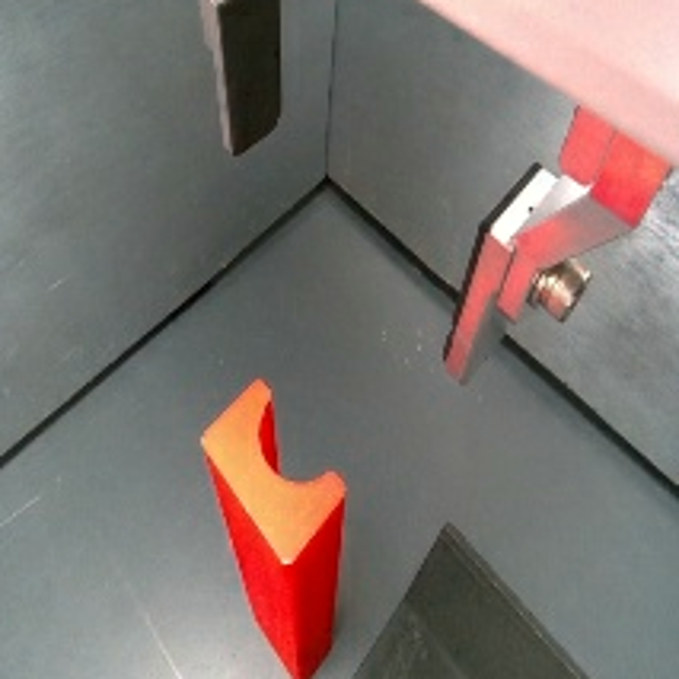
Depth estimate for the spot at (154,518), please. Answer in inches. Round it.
Roughly 11 inches
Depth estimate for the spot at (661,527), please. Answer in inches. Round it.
Roughly 12 inches
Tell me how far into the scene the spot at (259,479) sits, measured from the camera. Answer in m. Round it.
Roughly 0.14 metres
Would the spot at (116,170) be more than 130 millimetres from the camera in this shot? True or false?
True
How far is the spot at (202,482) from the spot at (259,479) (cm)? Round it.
Roughly 17 centimetres
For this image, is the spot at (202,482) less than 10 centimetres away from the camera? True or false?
False
